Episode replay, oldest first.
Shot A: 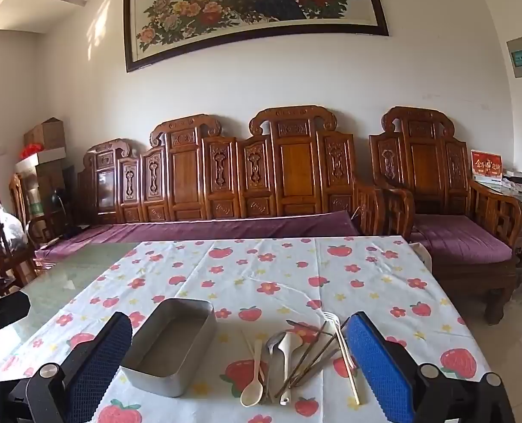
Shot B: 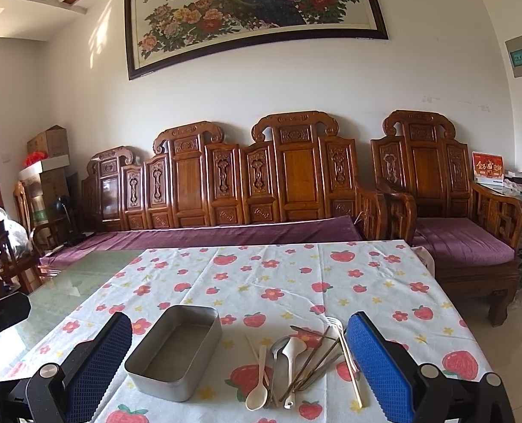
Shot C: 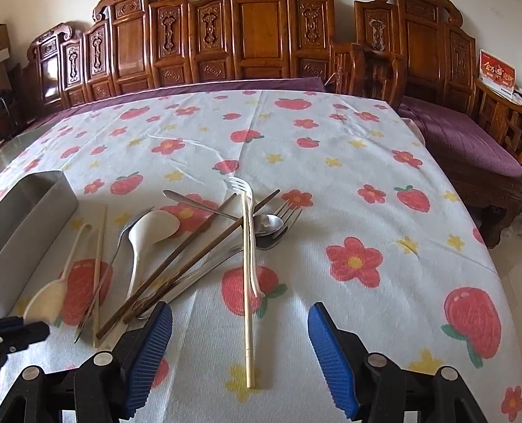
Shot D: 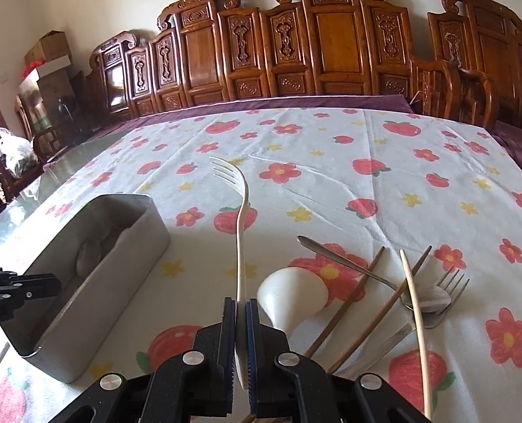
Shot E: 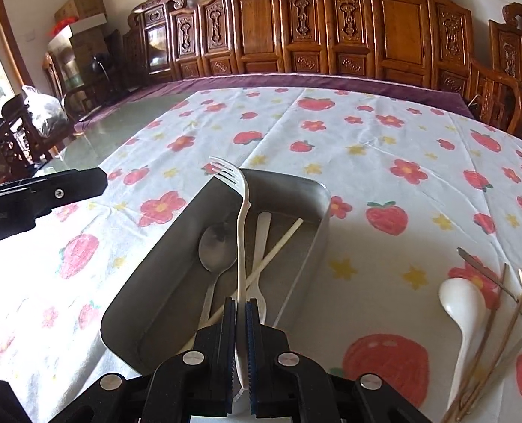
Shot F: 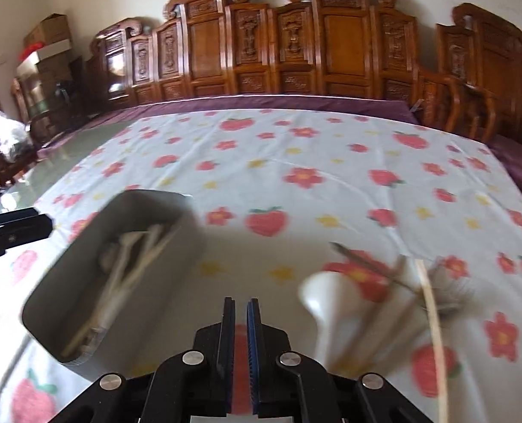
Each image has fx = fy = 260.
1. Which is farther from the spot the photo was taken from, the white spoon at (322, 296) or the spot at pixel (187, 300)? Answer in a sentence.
The spot at pixel (187, 300) is further away.
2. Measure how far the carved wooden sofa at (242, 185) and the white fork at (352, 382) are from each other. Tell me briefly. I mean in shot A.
approx 1359 millimetres
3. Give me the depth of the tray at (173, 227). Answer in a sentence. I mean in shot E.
That's 224 millimetres.
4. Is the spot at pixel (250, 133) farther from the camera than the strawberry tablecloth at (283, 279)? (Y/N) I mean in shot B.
Y
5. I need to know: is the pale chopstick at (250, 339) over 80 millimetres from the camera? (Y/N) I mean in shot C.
Y
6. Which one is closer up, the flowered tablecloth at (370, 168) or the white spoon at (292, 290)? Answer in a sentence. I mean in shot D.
The white spoon is nearer.
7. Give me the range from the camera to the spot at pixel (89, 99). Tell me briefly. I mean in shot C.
Around 1278 millimetres.
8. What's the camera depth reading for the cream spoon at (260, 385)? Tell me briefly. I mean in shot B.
356 millimetres, roughly.
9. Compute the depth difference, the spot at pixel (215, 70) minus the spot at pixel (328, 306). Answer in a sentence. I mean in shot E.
I'd say 1138 millimetres.
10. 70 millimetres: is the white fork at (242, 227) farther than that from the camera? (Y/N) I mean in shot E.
Y
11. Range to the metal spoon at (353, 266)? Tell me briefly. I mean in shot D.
Approximately 209 millimetres.
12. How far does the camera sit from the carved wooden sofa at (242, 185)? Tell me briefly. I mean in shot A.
Around 1594 millimetres.
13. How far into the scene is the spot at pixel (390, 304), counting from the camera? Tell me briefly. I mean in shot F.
210 millimetres from the camera.
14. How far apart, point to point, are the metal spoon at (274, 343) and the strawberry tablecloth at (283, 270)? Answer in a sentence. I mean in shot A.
I get 284 millimetres.
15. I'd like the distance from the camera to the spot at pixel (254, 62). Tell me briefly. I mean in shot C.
Depth: 1134 millimetres.
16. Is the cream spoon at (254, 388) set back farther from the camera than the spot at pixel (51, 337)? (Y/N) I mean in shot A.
N
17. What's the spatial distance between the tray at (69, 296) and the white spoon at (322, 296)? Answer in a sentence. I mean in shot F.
The distance is about 267 millimetres.
